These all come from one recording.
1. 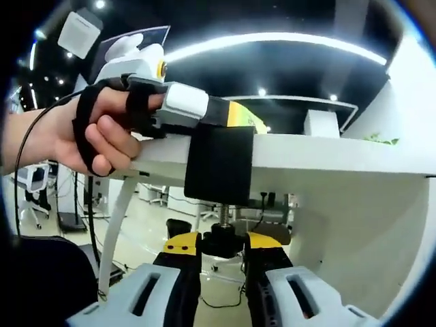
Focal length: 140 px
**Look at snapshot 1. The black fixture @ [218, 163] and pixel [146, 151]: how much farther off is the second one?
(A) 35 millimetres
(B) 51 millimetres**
A

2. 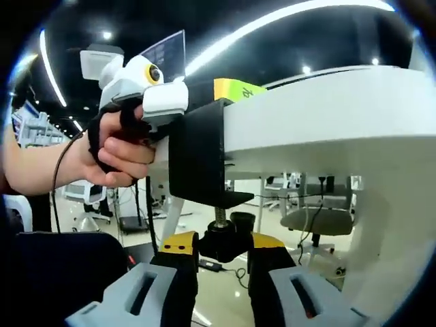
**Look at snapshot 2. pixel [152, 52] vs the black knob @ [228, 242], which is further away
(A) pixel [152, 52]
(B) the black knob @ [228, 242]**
A

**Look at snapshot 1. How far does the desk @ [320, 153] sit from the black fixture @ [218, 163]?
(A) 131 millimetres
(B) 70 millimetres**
B

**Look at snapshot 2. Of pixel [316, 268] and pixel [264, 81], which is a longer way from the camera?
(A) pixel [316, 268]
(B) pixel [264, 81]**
B

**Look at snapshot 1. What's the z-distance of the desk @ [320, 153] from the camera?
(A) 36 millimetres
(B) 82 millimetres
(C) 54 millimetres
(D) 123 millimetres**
B

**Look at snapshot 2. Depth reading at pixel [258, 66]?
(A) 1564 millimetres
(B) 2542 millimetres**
B

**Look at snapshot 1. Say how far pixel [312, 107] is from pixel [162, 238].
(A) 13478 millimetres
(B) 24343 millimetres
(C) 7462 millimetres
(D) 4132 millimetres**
D

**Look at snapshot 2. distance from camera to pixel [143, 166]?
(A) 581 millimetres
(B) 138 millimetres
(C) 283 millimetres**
B

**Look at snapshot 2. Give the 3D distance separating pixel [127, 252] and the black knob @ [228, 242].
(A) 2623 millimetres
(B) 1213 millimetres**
B

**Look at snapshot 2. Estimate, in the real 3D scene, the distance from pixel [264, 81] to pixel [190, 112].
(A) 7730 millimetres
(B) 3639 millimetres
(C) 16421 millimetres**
B

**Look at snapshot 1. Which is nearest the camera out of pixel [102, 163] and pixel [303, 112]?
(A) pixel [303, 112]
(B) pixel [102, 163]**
B

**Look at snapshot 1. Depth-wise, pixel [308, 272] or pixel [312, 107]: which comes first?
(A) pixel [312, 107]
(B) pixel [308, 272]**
B

